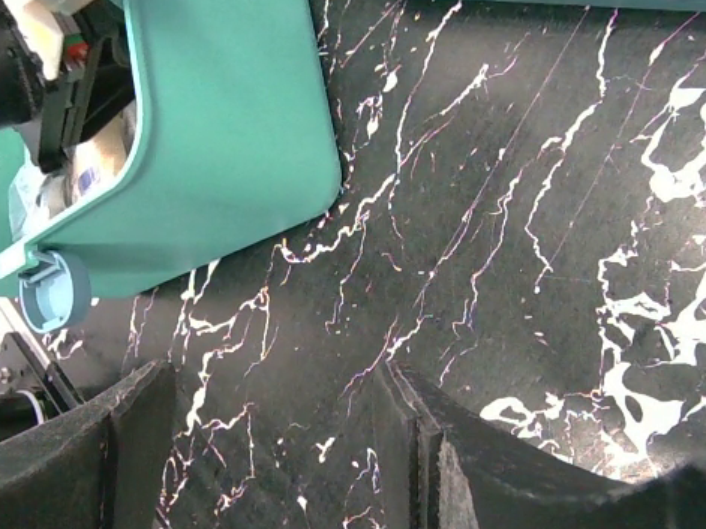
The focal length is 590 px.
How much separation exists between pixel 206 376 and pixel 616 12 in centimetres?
27.7

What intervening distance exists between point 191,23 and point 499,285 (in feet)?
0.534

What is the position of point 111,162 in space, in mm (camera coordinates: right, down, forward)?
(-132, -56, 316)

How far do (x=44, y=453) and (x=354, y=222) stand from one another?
0.228 metres

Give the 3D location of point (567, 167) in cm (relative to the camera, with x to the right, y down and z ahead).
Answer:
(8.3, -3.8, 23.9)

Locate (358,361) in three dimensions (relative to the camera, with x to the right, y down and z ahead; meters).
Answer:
(0.003, 0.048, 0.290)

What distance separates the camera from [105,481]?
3.42 inches

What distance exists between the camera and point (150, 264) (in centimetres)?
31.9

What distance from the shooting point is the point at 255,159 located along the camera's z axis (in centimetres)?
24.6

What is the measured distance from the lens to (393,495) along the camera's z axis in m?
0.120

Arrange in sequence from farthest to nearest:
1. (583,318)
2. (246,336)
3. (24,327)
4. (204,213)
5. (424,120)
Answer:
(24,327) > (246,336) > (424,120) > (204,213) > (583,318)

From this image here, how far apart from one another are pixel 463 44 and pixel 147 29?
0.136 m

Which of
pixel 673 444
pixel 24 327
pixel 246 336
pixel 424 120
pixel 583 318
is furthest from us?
pixel 24 327

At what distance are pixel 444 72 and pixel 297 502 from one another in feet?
0.743

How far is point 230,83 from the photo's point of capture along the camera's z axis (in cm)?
24.2

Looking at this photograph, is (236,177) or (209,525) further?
(209,525)

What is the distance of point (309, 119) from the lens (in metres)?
0.286

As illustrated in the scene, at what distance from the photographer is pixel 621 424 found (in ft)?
0.723

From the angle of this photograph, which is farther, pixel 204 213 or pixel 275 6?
pixel 275 6

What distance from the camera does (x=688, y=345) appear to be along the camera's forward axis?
0.210 metres

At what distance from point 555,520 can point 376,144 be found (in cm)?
25.6

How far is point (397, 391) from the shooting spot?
0.117 m

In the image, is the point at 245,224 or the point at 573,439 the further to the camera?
the point at 245,224
